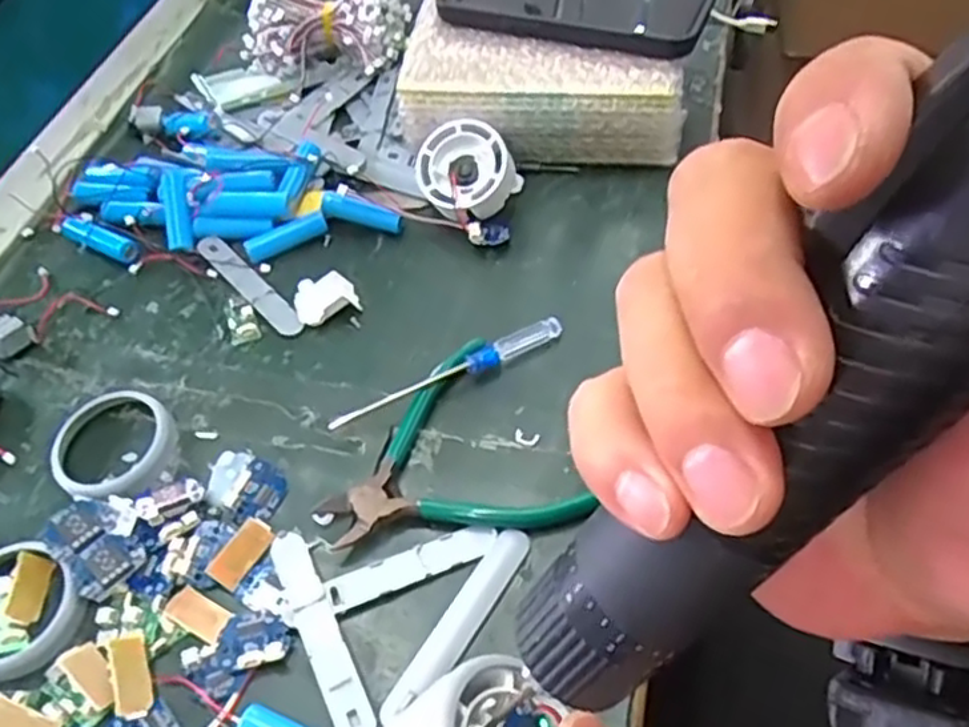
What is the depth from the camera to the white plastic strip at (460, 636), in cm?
33.0
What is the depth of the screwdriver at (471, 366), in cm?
40.5
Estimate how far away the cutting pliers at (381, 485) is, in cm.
37.0
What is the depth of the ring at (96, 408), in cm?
39.2
